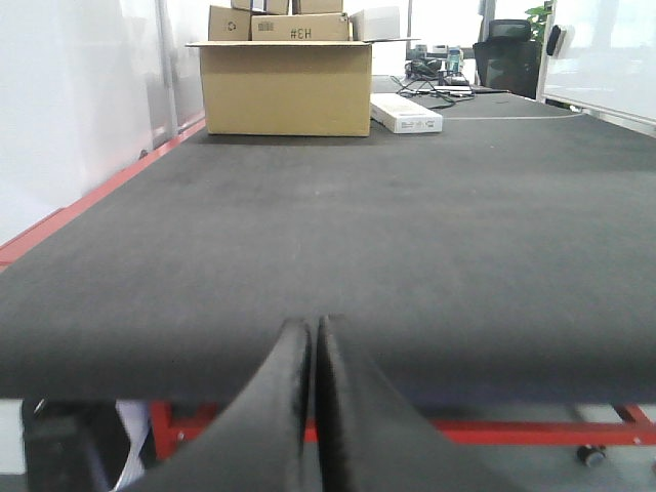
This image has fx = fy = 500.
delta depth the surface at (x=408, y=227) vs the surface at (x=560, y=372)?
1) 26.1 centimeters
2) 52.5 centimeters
1
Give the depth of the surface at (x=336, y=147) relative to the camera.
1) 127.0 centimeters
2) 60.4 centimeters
1
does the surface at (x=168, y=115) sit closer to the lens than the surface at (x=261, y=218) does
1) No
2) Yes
1
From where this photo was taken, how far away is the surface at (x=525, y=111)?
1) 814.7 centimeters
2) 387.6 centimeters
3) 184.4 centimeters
3
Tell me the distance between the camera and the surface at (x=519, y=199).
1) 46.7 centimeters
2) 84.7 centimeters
2
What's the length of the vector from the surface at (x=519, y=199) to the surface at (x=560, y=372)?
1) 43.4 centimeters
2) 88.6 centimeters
1
